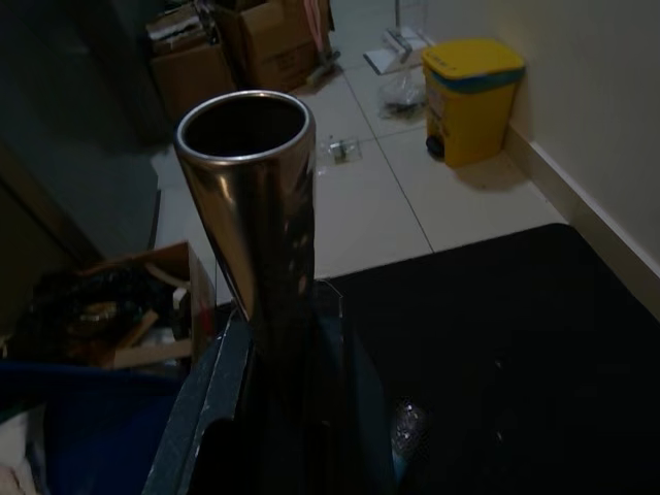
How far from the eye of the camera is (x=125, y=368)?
0.714 m

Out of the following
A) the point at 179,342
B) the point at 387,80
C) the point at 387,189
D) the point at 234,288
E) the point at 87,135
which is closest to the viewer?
the point at 234,288

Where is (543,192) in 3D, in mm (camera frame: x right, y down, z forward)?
(545, -124, 1067)

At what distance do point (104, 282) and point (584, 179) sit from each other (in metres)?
1.033

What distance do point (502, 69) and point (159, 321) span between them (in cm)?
95.7

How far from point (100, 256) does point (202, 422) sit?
94.9cm

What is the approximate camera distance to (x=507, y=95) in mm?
1064

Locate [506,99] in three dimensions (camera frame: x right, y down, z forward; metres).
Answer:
(0.451, -0.364, 1.072)

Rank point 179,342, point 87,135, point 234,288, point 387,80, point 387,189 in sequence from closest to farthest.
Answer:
point 234,288 → point 179,342 → point 87,135 → point 387,189 → point 387,80

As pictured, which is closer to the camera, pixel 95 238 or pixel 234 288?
pixel 234 288

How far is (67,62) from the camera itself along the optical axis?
0.931 meters

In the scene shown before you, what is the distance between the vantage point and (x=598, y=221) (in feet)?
2.954

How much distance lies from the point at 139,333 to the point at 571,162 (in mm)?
991

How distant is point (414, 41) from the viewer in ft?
5.367

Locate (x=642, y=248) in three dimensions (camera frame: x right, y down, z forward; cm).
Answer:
(60.9, 1.5, 81.2)

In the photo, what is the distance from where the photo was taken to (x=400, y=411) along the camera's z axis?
0.748 m

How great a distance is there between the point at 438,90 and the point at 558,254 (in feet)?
1.653

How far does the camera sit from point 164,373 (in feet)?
2.380

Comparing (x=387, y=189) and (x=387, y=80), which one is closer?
(x=387, y=189)

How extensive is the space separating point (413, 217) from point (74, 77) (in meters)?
0.872

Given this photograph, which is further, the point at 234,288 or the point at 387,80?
the point at 387,80

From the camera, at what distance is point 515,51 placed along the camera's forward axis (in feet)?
3.453

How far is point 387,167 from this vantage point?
124.9 centimetres
